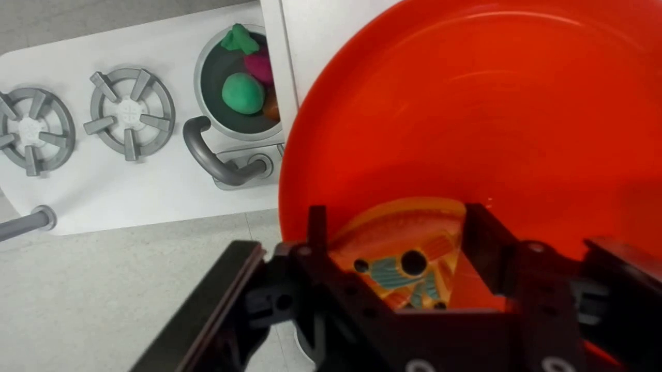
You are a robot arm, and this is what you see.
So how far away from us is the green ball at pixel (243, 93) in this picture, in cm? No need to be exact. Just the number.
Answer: 57
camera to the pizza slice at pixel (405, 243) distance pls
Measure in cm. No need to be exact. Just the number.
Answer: 17
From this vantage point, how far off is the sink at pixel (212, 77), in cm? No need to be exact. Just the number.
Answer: 57
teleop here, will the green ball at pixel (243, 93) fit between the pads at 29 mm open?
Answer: No
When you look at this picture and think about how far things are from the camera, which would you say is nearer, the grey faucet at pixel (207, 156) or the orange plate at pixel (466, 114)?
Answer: orange plate
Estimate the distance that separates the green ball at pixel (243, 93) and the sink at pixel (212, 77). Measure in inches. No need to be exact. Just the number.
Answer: 2
